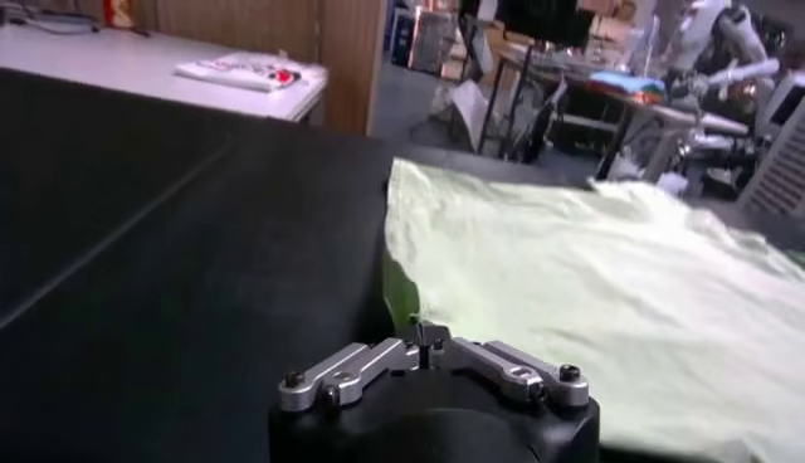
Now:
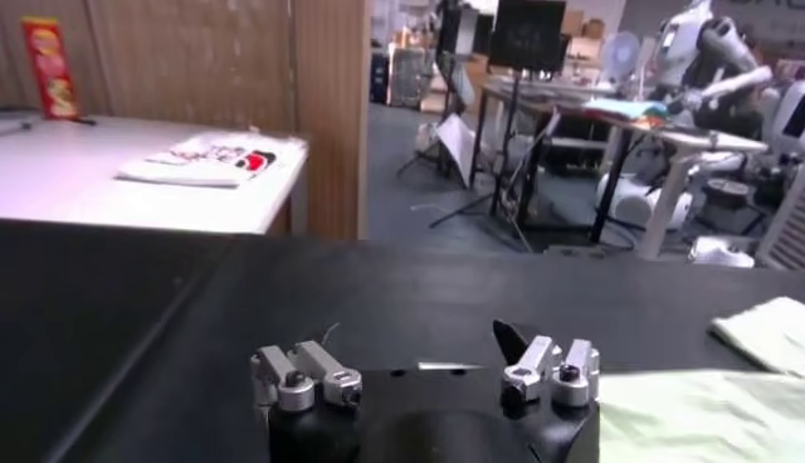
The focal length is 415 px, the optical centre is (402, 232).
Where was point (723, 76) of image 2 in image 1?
[736, 65]
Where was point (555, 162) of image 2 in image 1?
[564, 139]
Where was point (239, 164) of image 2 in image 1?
[271, 76]
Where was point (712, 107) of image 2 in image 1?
[721, 97]
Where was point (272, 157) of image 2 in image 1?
[298, 76]
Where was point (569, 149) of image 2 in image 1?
[579, 127]
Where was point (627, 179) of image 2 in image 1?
[627, 159]
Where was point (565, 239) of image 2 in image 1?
hidden
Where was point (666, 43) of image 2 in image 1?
[682, 27]
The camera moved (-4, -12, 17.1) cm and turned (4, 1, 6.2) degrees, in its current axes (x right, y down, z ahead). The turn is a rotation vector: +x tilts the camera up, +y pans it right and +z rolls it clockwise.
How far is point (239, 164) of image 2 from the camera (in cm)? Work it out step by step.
Same point in image 1: (271, 76)
Lens distortion: small
Corrected for the turn = (271, 76) rotated by (-4, -1, -6.2) degrees = (252, 122)
Parallax in y = 122 - 164 = -42 px
Pixels from centre = 122 - 232 = -110 px
Depth = (focal length × move down - pixels from centre × move ahead) / parallax = (415 × (-12) - (-110) × 17.1) / (-42) = (-4980 - (-1881)) / (-42) = -3099 / (-42) = 73.8 cm
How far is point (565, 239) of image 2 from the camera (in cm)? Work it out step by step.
Same point in image 1: hidden, so can't triangulate
Depth by eye ≈ 248.0 cm
